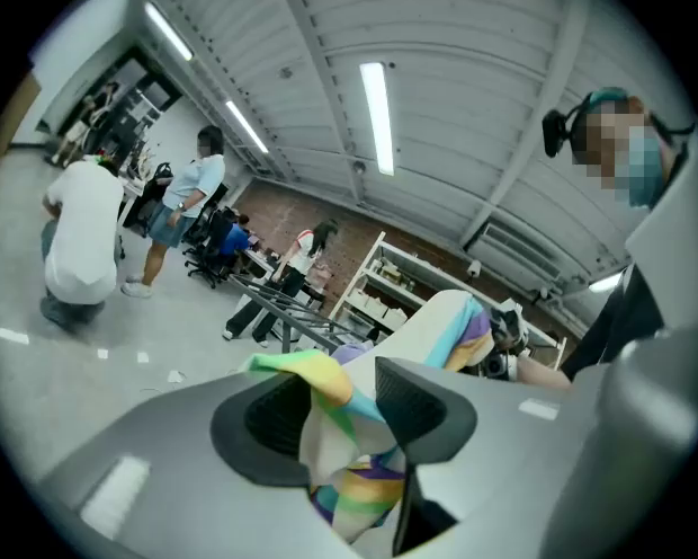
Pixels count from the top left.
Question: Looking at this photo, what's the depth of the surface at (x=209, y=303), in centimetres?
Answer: 174.4 centimetres.

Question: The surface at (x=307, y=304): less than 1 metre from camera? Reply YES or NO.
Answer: NO.

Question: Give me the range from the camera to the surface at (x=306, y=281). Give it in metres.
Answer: 2.446 metres.

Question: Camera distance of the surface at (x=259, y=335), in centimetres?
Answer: 181.4 centimetres.

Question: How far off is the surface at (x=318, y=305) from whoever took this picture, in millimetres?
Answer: 2576 millimetres.

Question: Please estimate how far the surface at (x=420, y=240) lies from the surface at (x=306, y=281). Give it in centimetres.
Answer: 197.6 centimetres.

